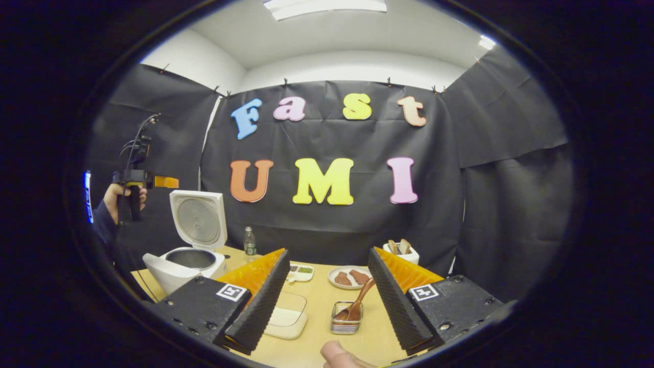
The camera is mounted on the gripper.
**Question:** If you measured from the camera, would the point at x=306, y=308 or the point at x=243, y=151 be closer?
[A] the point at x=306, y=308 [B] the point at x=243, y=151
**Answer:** A

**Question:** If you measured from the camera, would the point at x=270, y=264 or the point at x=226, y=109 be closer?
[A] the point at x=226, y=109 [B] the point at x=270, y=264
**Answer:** B

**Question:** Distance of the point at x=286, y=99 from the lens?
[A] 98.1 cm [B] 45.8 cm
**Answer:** A

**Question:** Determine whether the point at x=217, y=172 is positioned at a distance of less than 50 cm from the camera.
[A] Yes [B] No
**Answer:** B

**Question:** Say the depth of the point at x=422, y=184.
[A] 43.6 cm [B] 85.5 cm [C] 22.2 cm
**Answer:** B

